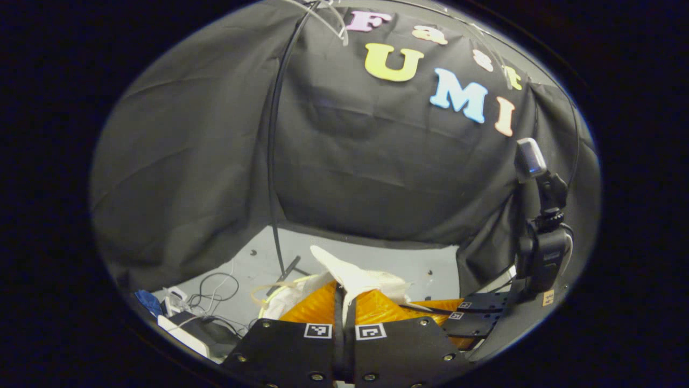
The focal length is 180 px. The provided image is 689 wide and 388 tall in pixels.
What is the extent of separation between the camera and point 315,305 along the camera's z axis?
8.4 cm

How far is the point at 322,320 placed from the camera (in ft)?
0.23

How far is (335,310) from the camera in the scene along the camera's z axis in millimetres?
80

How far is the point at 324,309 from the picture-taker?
0.08 m

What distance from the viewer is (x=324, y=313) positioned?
0.251 feet

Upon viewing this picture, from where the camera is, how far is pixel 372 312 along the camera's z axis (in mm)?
77

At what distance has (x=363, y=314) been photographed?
2.95 inches

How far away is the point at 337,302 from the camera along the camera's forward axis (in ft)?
0.29
